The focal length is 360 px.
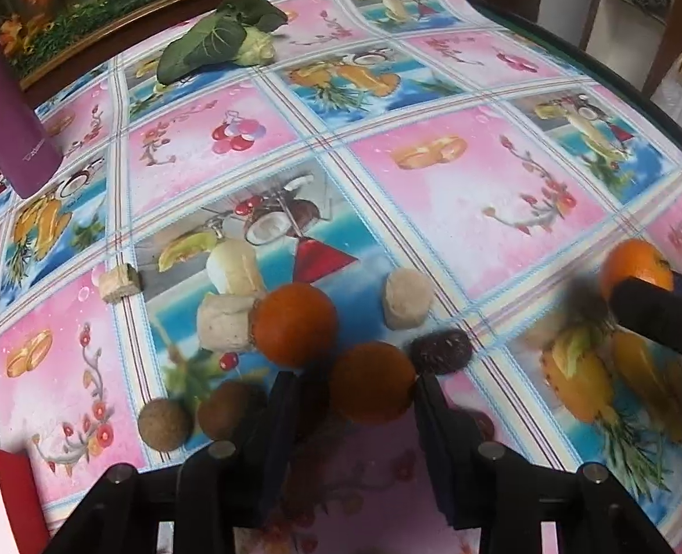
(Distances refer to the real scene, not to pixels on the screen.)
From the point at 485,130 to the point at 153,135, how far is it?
10.41 inches

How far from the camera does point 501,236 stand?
0.176 metres

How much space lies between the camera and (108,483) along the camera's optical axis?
0.059 m

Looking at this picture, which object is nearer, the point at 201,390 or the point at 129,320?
the point at 201,390

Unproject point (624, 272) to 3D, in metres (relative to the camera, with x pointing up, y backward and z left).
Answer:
(0.003, -0.104, -0.107)

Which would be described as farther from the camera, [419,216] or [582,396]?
[419,216]

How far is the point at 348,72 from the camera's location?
28.1 centimetres

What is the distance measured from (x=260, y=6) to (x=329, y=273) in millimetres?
297

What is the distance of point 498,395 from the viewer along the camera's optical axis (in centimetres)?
13.4

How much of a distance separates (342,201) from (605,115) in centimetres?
27.6

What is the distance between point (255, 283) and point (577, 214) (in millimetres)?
191

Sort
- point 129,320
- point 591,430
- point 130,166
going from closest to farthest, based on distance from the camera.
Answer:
point 591,430
point 129,320
point 130,166

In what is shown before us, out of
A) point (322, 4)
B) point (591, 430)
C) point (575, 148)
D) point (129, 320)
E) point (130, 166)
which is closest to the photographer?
point (591, 430)

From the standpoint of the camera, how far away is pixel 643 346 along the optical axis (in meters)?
0.134

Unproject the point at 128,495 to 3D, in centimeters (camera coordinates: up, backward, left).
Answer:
(-4.7, -5.7, 4.7)

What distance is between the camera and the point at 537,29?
13.51 inches

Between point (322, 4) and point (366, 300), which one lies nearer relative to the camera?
point (366, 300)

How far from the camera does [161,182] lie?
22.1cm

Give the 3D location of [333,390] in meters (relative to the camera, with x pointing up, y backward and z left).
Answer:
(-0.040, -0.123, 0.003)

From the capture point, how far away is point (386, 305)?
14.7 centimetres

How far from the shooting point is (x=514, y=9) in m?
1.053

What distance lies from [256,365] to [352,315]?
48 mm

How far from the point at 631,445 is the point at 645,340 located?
5.8 centimetres
